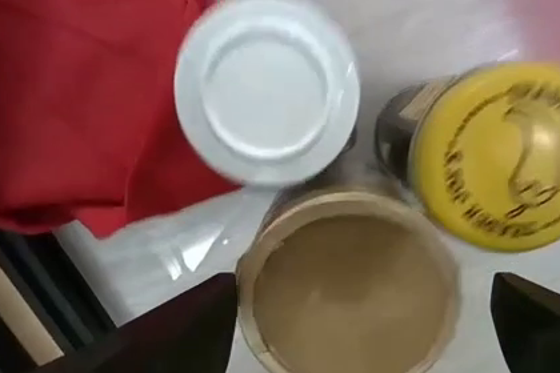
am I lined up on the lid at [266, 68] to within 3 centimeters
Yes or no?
no
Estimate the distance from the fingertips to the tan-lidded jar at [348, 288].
0.006 meters
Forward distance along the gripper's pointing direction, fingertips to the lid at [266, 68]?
0.013 meters
